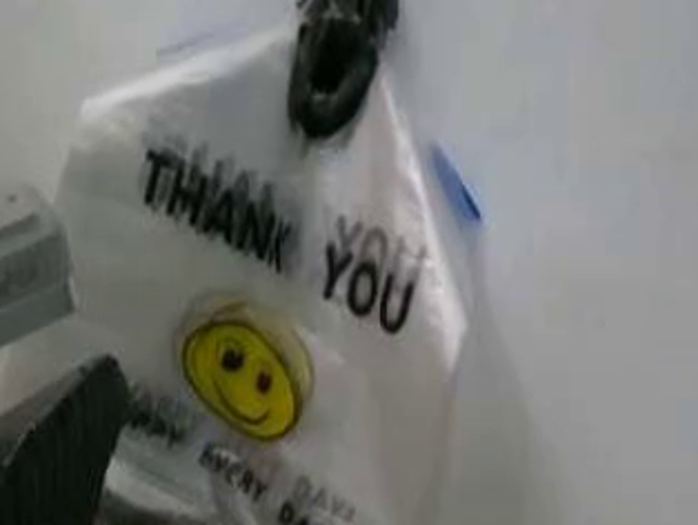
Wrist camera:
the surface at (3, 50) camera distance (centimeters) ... 63.8
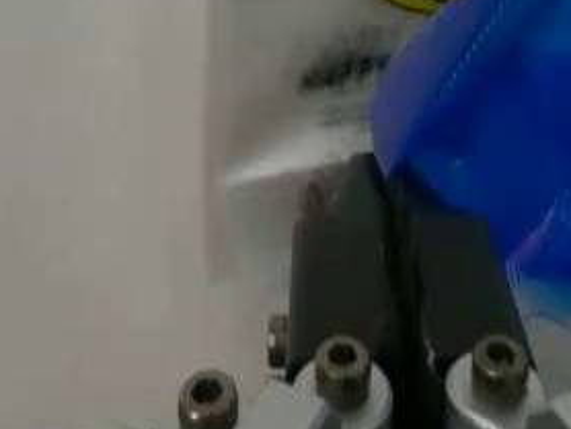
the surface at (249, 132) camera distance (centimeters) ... 43.8
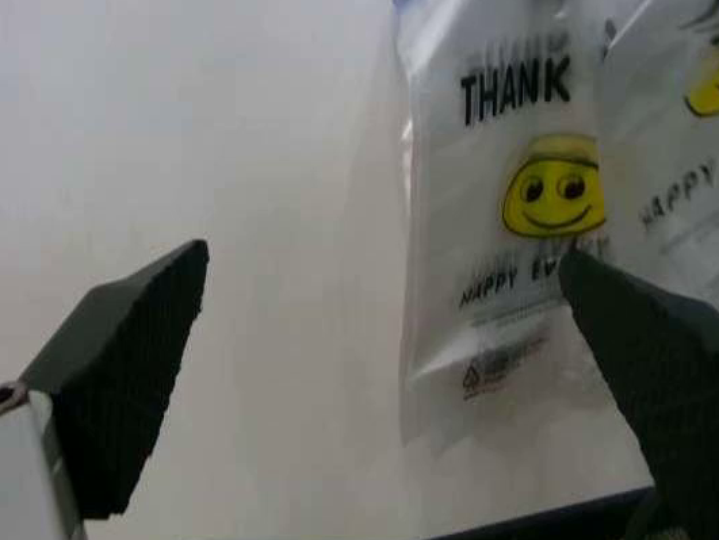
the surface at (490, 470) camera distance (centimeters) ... 53.5
